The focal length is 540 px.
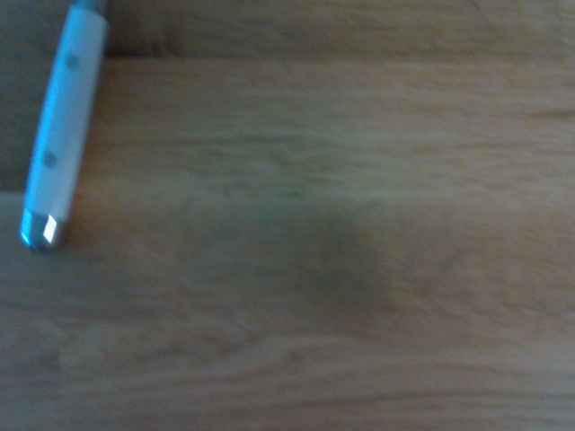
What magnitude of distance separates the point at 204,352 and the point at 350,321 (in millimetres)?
57

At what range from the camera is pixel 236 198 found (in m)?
0.219

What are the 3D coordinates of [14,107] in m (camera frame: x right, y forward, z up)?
(-0.113, 0.227, 0.043)

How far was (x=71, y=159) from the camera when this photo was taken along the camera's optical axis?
8.39 inches

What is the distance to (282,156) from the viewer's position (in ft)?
0.736

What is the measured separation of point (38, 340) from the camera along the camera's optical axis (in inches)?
7.99

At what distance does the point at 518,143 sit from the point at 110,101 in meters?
0.170

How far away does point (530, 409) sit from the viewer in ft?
0.678

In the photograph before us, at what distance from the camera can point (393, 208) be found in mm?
221

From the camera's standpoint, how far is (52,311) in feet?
0.674

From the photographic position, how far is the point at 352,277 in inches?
8.41

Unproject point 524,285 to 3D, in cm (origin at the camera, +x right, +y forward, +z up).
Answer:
(9.2, 21.5, -2.9)

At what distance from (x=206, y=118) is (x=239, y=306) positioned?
0.258 feet

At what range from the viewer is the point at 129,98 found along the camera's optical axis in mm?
227

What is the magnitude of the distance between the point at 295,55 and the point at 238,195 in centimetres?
6.8

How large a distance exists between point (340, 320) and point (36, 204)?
12.3 centimetres

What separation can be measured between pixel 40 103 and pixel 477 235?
7.35 inches

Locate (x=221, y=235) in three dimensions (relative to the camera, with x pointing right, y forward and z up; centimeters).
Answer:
(-2.7, 21.5, -1.0)
